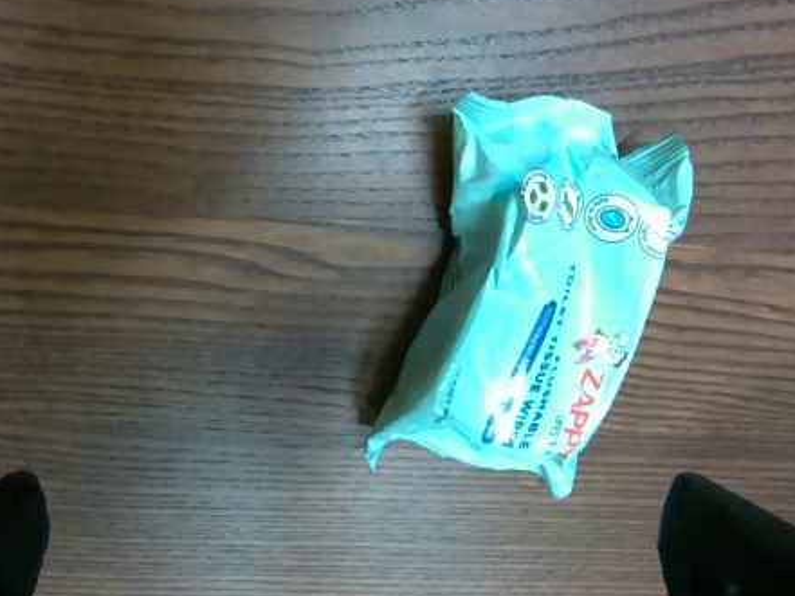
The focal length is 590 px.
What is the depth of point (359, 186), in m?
0.18
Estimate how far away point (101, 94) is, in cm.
17.0
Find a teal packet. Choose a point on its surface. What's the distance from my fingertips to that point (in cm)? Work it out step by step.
Where the fingertips would meet: pixel (337, 505), depth ≈ 9.5 cm
Teal packet: pixel (570, 215), depth ≈ 15.8 cm
Forward = object depth − fingertip depth = 15.8 − 9.5 = 6.3 cm
Right of the fingertips ≈ 6.2 cm
Down from the fingertips ≈ -5.6 cm
Total distance = √(forward² + right² + down²) = √(6.3² + 6.2² + (-5.6)²) = 10.5 cm
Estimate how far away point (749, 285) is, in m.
0.21
